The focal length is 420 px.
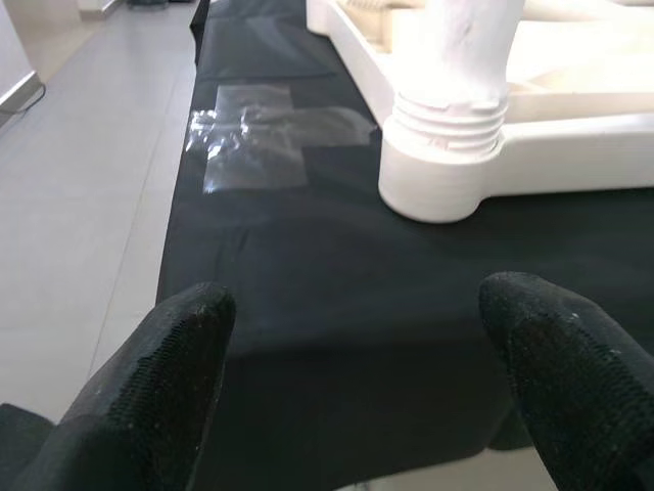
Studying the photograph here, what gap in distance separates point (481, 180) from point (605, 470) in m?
0.162

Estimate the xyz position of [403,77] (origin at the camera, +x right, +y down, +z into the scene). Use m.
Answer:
(0.035, -0.082, 0.198)

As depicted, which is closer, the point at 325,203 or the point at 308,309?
the point at 308,309

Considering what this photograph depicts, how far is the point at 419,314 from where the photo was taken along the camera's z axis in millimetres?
187

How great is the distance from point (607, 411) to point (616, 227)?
20.2 centimetres

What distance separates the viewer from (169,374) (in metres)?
0.067

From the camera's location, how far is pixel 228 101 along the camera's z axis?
0.327 m

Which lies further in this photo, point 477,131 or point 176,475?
point 477,131

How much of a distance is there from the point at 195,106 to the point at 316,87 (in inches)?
4.08

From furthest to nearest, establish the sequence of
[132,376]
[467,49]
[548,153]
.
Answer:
[548,153] → [467,49] → [132,376]

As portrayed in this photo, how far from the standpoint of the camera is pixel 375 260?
201 millimetres

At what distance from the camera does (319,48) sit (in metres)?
0.433

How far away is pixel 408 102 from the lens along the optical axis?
19.6 cm

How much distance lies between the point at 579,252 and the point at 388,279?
0.101m

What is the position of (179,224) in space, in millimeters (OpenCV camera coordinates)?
(-77, -12, 211)

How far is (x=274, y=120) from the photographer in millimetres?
308

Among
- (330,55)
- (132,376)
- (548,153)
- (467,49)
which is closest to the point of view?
(132,376)

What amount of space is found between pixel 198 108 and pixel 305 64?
13.1 centimetres

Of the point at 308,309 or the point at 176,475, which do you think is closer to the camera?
the point at 176,475

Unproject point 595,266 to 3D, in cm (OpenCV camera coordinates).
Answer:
(13.1, 0.9, 20.2)

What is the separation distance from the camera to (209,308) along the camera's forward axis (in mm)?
85

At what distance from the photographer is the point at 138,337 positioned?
7.2 cm

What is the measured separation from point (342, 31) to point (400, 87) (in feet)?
0.732
